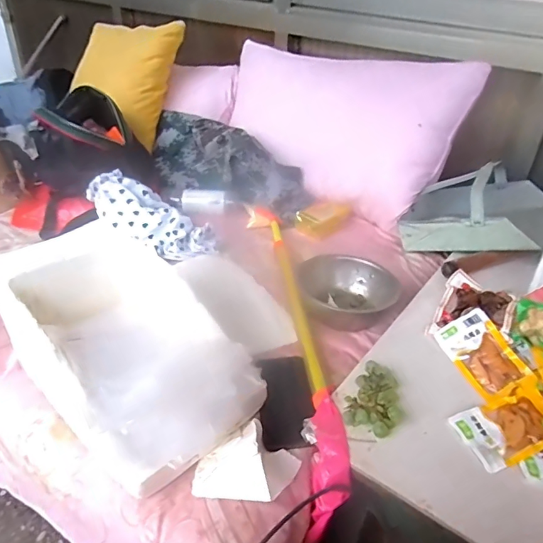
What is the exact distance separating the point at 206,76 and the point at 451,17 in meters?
0.66

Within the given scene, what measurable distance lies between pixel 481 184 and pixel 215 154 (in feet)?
2.09

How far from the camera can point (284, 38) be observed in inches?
50.47

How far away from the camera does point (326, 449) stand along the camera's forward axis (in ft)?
1.82

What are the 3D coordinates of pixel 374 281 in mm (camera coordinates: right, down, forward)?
(196, 19, 869)

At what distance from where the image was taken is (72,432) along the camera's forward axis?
61.3 centimetres

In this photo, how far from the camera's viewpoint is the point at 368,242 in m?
1.04

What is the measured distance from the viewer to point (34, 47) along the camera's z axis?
6.716ft

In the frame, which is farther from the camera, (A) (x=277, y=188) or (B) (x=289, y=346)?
(A) (x=277, y=188)

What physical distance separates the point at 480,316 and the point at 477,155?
0.65 m

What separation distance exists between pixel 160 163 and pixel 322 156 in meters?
0.43

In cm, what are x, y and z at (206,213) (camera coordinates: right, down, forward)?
(-15.7, -14.0, 111.7)

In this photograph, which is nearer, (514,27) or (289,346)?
(289,346)

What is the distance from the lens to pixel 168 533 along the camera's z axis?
0.52 meters

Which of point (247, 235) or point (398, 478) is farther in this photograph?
point (247, 235)

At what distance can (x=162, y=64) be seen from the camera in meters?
1.21

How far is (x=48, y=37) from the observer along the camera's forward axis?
6.493 feet

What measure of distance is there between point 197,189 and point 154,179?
10.8 centimetres

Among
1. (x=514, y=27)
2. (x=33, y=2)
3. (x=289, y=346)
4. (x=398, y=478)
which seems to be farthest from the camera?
(x=33, y=2)

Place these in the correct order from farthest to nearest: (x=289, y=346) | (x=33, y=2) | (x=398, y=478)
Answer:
(x=33, y=2), (x=289, y=346), (x=398, y=478)

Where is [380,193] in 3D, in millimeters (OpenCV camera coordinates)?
(254, -182, 1071)

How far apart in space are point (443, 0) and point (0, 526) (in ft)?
4.82

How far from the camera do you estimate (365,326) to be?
31.43 inches
